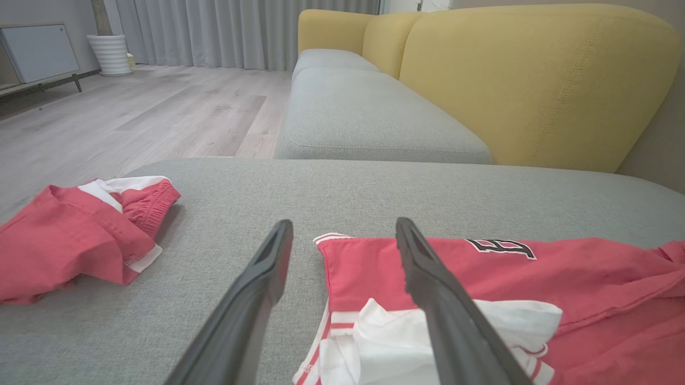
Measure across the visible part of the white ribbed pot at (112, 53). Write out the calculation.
Physical size ≈ 28.7 cm
Edge pixels: (96, 57), (127, 51)
Size in pixels = sqrt((127 - 96)^2 + (57 - 51)^2) = 32 px
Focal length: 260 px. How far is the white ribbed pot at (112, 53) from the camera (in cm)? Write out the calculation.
Depth = focal length * physical size / size in pixels = 260 * 28.7 / 32 = 233.2 cm
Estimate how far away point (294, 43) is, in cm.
329.4
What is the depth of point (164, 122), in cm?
157.4
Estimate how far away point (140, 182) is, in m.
0.299
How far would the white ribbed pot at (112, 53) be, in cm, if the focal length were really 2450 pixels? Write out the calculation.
Depth = focal length * physical size / size in pixels = 2450 * 28.7 / 32 = 2197.3 cm
